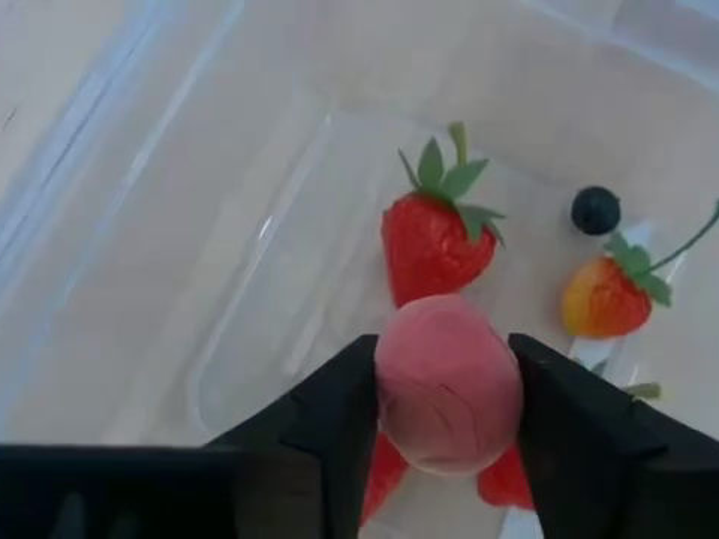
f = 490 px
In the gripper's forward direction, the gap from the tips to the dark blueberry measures 5.8 cm.
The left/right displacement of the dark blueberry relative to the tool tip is 5.6 cm to the right.
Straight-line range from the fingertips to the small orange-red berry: 6.5 cm.
